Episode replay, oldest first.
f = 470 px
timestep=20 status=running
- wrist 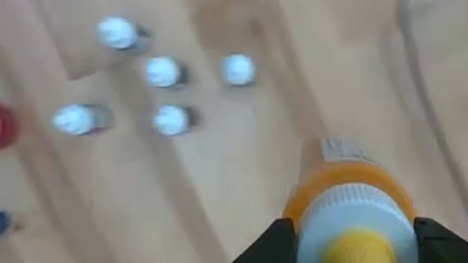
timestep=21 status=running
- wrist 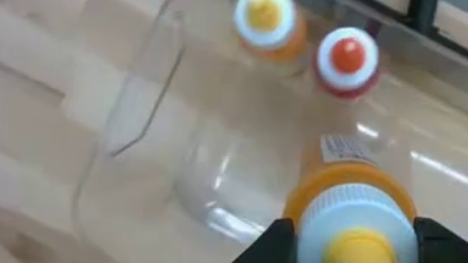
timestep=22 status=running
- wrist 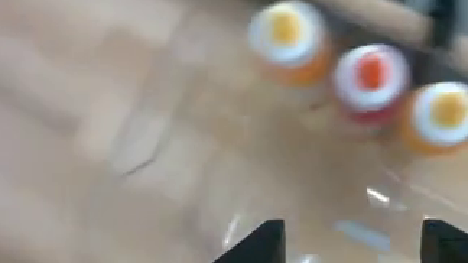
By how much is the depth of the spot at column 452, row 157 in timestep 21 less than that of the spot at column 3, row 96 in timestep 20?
55 mm
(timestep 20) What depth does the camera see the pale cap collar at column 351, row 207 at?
around 93 mm
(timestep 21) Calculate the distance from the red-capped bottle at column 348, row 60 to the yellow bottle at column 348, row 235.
around 128 mm
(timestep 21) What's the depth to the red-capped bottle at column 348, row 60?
around 205 mm
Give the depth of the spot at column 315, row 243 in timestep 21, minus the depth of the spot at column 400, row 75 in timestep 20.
-214 mm
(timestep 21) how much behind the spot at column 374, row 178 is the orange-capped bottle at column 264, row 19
around 104 mm
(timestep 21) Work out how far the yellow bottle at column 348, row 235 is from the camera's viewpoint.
around 92 mm
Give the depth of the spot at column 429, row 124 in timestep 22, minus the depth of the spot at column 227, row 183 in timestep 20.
-135 mm
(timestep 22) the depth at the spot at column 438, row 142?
around 192 mm
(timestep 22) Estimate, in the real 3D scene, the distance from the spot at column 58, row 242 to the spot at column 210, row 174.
around 110 mm
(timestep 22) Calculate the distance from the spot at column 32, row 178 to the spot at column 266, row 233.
around 280 mm
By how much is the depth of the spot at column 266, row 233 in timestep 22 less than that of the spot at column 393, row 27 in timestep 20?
213 mm
